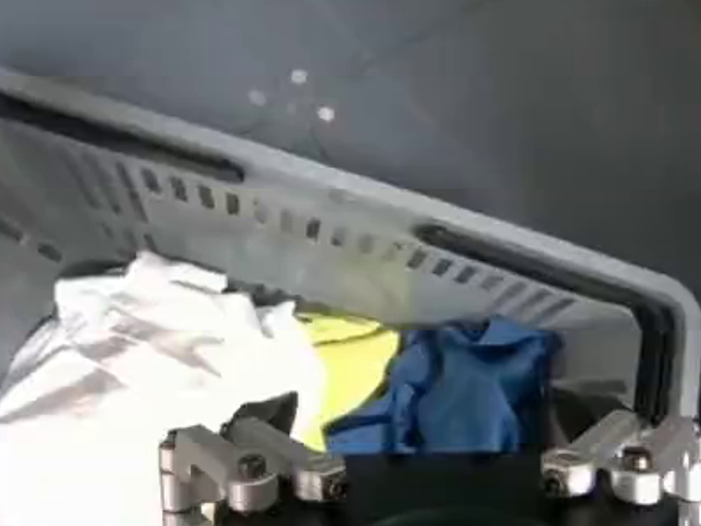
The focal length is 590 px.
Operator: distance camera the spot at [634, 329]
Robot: 33.0 centimetres
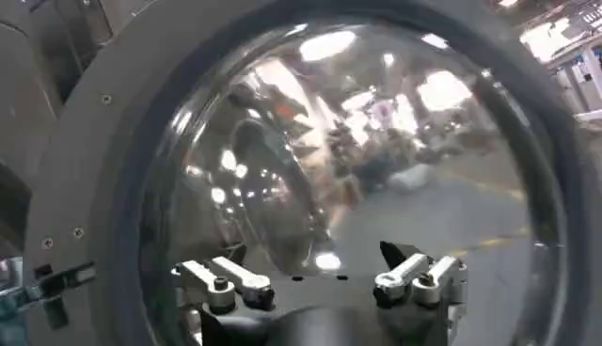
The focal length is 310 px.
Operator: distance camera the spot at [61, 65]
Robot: 38.2 centimetres
